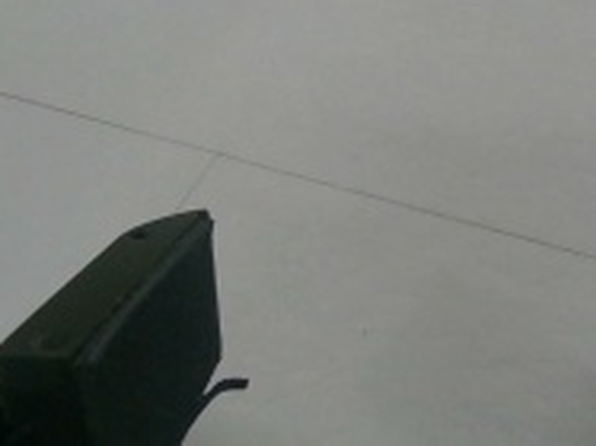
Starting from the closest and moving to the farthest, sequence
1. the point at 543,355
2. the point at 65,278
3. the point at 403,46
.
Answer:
the point at 543,355
the point at 65,278
the point at 403,46

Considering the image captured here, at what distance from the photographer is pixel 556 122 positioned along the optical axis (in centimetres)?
15.4

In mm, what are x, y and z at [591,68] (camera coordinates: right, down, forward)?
(72, -38, 161)

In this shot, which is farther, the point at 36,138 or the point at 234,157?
the point at 36,138

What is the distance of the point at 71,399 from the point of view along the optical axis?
0.070m

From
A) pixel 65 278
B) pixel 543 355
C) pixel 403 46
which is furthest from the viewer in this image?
pixel 403 46

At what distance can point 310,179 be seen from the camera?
16.1 cm

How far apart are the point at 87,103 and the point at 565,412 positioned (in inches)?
5.67

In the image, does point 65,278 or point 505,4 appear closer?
point 65,278

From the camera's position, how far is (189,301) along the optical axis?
3.62 inches

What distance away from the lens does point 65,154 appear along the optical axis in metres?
0.185

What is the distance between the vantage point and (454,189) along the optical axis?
0.490 ft

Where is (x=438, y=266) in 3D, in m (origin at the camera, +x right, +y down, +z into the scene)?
(0.029, 0.009, 0.139)

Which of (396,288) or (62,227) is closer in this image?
(396,288)

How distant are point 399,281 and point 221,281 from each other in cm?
3.8

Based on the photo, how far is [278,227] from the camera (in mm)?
155

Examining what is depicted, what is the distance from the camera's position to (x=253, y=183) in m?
0.164

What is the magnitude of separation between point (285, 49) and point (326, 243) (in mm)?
66

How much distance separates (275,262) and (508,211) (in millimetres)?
50

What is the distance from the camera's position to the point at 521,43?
0.172 m

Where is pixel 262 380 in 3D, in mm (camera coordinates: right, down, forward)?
(-6, 30, 134)

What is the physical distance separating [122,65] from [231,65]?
32mm

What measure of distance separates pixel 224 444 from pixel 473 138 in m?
0.084
